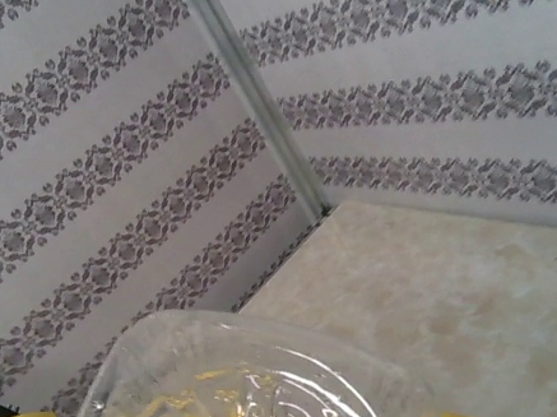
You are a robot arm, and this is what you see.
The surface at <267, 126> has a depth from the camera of 965 mm.
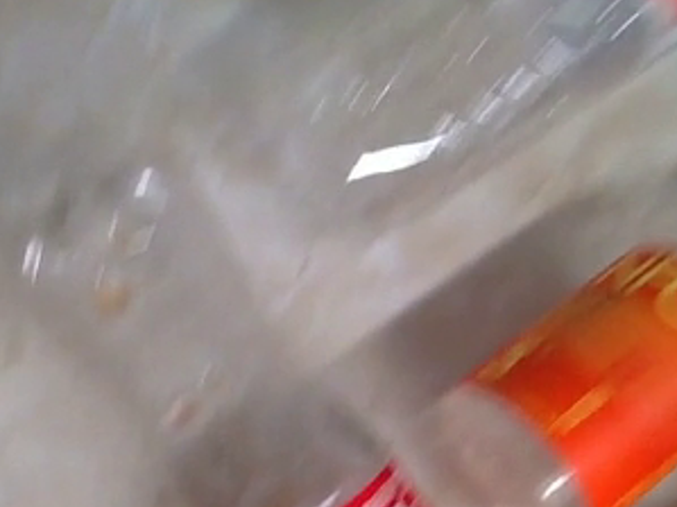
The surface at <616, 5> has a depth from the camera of 292 mm.
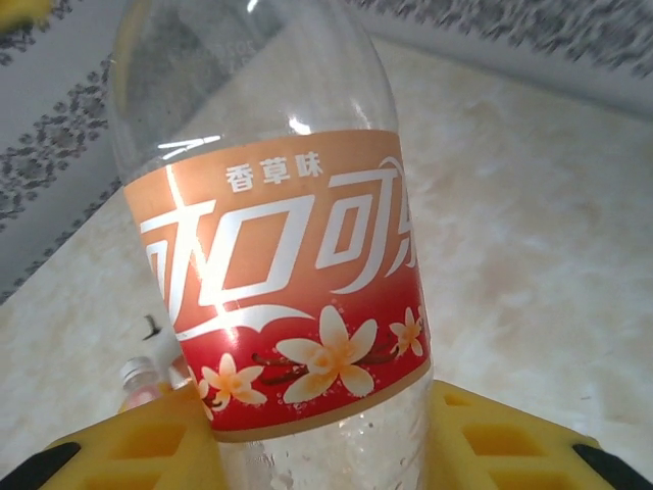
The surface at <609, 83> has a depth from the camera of 384 mm.
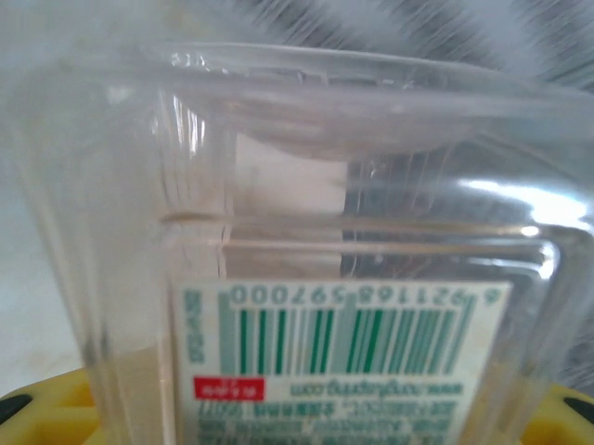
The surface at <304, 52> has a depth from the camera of 562 mm.
